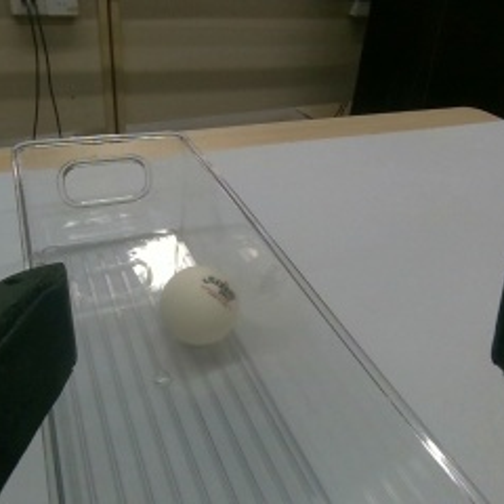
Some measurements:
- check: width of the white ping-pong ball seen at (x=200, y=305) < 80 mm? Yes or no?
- Yes.
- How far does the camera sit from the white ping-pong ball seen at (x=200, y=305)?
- 0.22 m.
